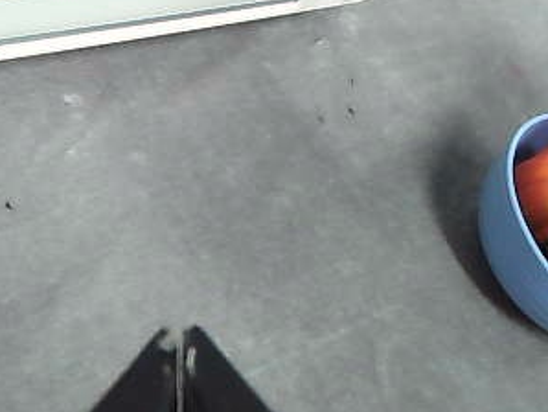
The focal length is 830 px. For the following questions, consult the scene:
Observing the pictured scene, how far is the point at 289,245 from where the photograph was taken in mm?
425

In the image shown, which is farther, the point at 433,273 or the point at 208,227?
the point at 433,273

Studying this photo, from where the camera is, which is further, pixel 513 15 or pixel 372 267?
pixel 513 15

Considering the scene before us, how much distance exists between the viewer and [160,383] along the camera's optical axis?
10.1 centimetres

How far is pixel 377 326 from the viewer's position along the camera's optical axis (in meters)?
0.429

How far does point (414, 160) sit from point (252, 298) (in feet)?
0.504

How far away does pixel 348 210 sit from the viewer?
45.6cm

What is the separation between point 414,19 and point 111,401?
504 mm

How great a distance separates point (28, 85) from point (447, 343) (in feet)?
0.816

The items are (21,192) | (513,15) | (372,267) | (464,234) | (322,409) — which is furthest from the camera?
(513,15)

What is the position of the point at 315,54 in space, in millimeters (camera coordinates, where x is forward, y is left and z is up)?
(502, -25, 91)

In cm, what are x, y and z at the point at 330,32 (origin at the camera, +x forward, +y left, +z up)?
(51.8, -3.5, 10.8)

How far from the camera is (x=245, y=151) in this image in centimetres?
44.0

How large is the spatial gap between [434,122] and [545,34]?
0.163m

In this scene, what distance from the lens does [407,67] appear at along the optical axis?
538 mm

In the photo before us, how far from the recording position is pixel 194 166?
1.376ft

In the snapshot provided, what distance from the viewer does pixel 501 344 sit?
1.523 ft

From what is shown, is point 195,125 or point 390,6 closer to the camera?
point 195,125

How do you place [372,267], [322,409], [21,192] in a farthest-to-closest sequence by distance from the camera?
[372,267] → [322,409] → [21,192]

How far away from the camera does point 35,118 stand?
1.267 ft

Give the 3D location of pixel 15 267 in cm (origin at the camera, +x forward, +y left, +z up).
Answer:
(34.7, 10.9, -2.6)

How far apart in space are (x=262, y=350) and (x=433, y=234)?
0.455ft

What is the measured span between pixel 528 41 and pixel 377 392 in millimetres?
321
